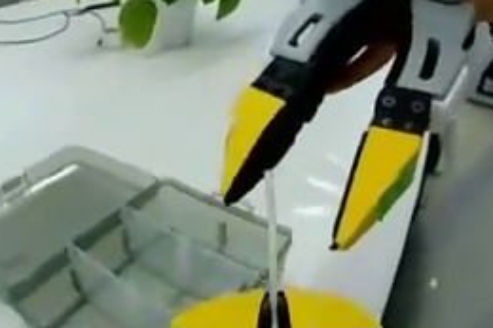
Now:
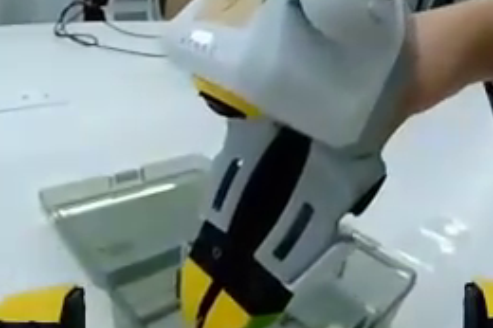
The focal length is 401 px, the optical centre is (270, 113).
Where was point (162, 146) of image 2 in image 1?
[43, 141]
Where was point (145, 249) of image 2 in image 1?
[38, 256]
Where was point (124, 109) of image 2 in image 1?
[4, 108]
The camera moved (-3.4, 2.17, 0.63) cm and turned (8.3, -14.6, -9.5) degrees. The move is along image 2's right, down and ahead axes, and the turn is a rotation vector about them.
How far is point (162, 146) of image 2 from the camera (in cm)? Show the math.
Same point in image 1: (43, 141)
Lens distortion: too large to triangulate
Depth ≈ 45.0 cm
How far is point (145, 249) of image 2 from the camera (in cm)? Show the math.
Same point in image 1: (38, 256)
Lens distortion: too large to triangulate
Depth ≈ 24.5 cm
